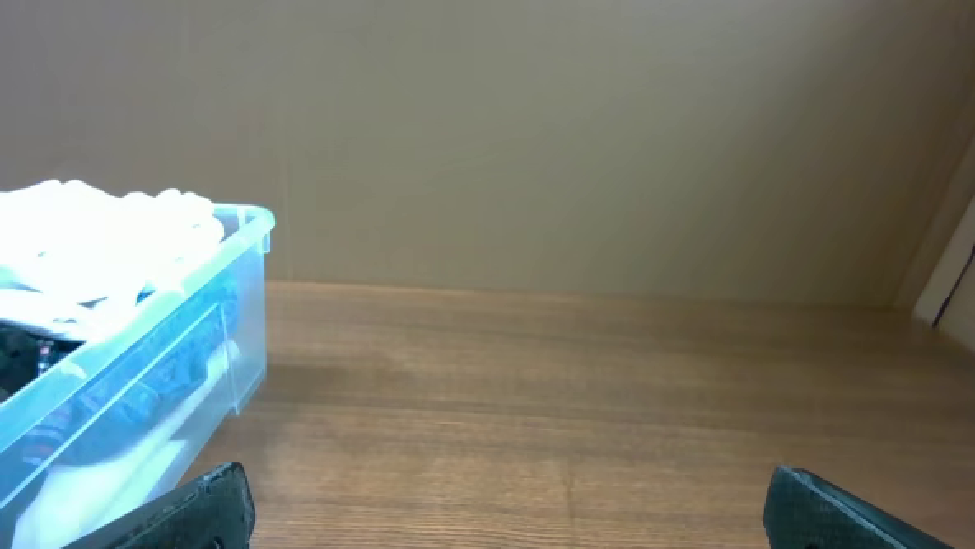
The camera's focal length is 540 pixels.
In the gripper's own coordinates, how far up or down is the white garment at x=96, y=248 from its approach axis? down 0.036 m
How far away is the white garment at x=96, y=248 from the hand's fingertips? 0.347 m
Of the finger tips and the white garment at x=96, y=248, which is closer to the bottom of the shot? the finger tips
